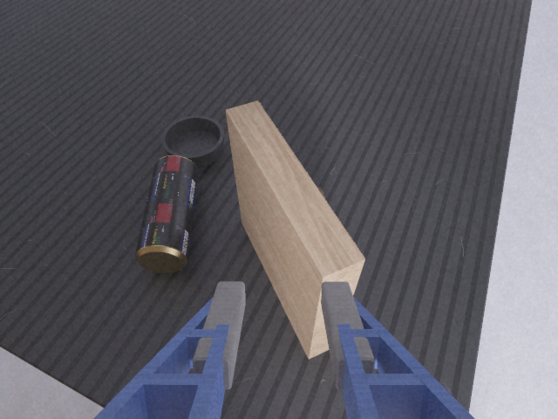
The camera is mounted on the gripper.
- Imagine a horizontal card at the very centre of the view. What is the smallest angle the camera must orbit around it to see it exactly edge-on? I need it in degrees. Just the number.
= 53
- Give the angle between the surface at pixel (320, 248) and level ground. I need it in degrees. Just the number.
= 0
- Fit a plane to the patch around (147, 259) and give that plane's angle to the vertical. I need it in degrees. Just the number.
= 0
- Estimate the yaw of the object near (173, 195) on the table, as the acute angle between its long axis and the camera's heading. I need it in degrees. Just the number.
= 1
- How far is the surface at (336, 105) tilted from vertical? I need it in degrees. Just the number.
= 90
